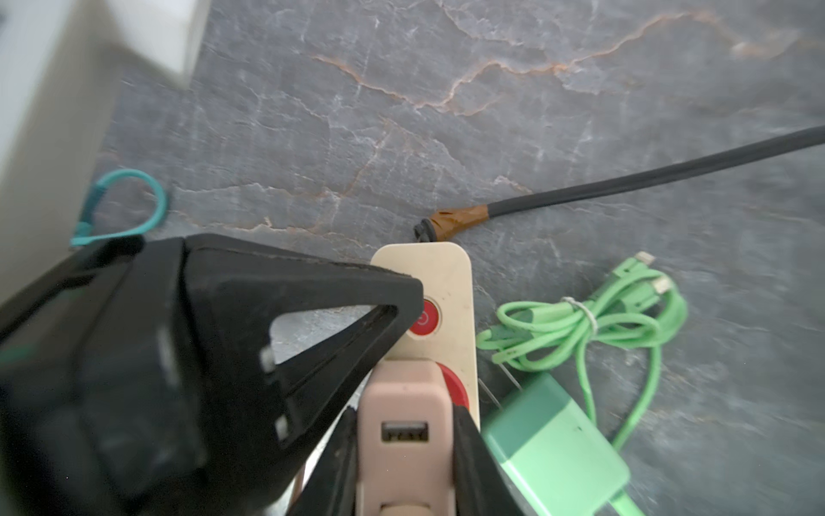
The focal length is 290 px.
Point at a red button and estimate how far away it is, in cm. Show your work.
Position in the image: (424, 317)
Edges: (419, 335), (435, 305)
Span in the image = √((435 − 419)² + (335 − 305)²) = 34 px
True span ≈ 1.4 cm
Depth = focal length × true span ÷ span in the image = 290 × 1.4 ÷ 34 = 11.9 cm
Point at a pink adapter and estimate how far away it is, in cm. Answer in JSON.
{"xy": [404, 451], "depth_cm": 7.5}
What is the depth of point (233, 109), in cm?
16.7
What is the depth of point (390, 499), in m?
0.074
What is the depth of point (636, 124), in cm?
15.7
